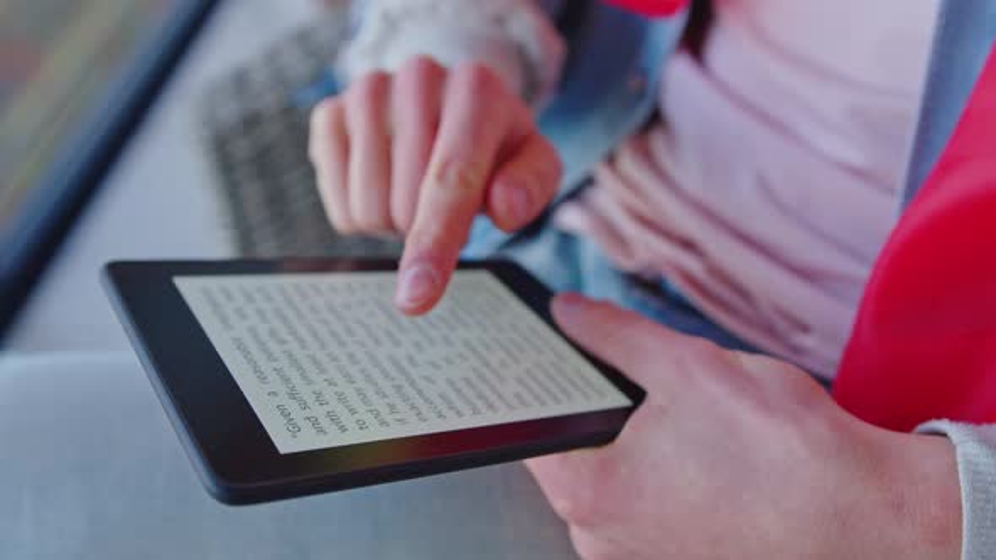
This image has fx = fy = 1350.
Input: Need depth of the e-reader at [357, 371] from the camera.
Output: Its depth is about 0.417m.
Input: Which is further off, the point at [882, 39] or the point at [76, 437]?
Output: The farther one is the point at [882, 39].
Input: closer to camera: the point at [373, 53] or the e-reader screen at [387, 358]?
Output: The e-reader screen at [387, 358], it seems.
